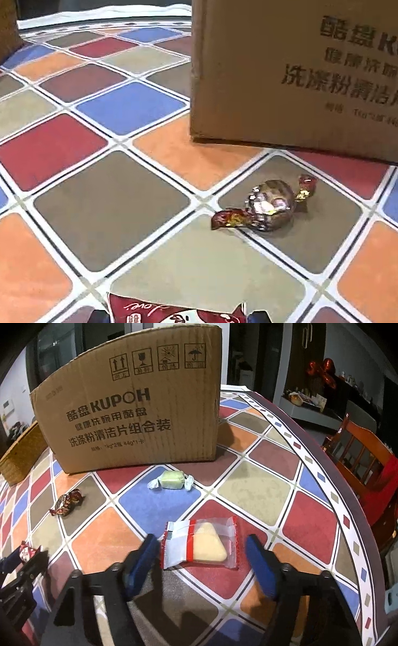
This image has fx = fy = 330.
am i right that the foil candy at [269, 205] is further from camera than the point at [151, 312]
(Y/N)
=> Y.
does the camera sit more than 10 centimetres from the point at [278, 192]
(Y/N)
=> Y.
Can you tell if the point at [74, 211] is more than 12 centimetres away from the camera? (Y/N)
=> Y.
